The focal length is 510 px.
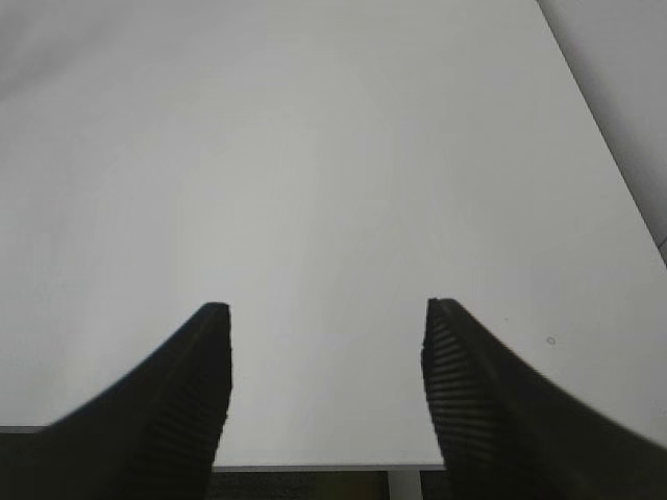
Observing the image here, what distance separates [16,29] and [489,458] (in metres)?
0.577

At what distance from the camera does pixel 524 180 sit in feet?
1.290

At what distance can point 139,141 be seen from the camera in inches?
16.62

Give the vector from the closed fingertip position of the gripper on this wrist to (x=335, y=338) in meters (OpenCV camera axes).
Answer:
(0.000, 0.042, 0.200)

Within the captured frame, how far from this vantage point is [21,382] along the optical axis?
1.019 feet

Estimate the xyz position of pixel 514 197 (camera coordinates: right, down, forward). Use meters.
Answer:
(0.133, -0.025, 0.384)

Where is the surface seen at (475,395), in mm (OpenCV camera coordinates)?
(24, 28, 87)

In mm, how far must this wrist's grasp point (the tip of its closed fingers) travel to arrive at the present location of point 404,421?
195

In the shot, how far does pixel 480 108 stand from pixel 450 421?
1.261 feet

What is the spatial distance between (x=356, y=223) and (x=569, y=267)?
148 mm

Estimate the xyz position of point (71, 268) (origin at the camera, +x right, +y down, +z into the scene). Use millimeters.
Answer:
(-182, 26, 355)

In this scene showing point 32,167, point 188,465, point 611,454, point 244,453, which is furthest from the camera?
point 32,167

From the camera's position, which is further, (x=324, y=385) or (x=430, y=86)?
(x=430, y=86)

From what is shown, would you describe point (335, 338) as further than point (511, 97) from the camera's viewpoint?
No

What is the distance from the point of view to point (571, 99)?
17.62 inches

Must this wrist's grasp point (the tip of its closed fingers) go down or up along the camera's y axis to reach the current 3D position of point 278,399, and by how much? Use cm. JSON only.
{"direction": "down", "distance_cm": 7.3}

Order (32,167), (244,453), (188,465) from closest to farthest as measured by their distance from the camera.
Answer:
(188,465)
(244,453)
(32,167)

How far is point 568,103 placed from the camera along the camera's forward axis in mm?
444

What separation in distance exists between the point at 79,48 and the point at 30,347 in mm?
299

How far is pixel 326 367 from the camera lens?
311mm

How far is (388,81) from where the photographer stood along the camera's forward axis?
462mm

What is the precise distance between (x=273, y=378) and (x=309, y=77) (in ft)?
0.913

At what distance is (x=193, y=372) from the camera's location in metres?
0.090

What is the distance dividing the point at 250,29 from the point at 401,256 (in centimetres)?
29.4

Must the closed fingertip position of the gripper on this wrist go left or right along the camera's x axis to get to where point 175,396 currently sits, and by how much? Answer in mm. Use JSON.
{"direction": "left", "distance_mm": 24}

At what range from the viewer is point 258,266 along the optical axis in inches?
13.87
